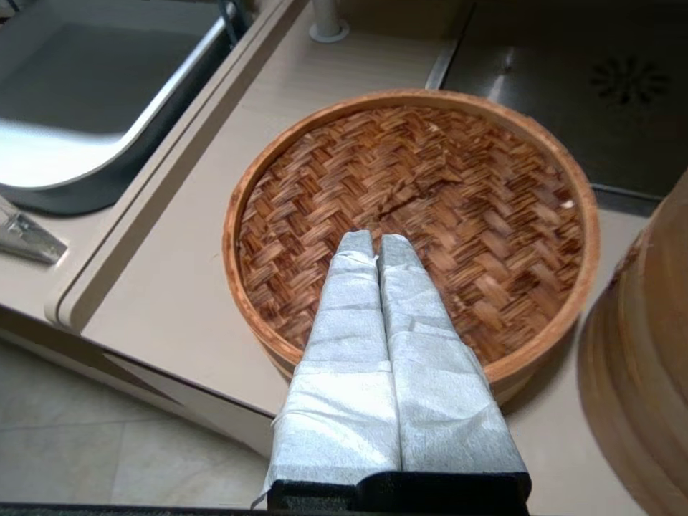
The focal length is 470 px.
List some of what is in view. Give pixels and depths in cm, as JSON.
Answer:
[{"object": "low steamer", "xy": [483, 186], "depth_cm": 35.3}, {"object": "metal tray", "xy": [53, 107], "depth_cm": 64.9}]

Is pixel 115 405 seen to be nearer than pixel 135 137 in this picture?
No

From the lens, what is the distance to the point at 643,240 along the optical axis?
0.950 feet

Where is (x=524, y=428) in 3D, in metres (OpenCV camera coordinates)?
(0.137, 0.130, 0.352)

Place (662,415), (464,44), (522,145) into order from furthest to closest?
(464,44), (522,145), (662,415)

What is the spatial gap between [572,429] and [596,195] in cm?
23.2

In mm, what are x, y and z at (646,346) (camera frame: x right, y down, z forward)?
(168, 49, 260)

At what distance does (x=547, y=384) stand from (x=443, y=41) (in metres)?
0.454

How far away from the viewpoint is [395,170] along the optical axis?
14.52 inches

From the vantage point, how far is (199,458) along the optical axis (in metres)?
1.323

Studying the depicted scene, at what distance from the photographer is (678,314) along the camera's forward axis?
0.744 feet

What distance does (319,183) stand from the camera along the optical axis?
0.372 metres

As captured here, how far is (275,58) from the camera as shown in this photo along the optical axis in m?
0.642

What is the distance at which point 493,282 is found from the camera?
31.2 cm

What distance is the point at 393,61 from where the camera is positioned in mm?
602

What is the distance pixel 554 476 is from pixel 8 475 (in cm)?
167.3

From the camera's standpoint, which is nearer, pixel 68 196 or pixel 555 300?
pixel 555 300

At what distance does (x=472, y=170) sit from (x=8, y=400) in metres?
1.774
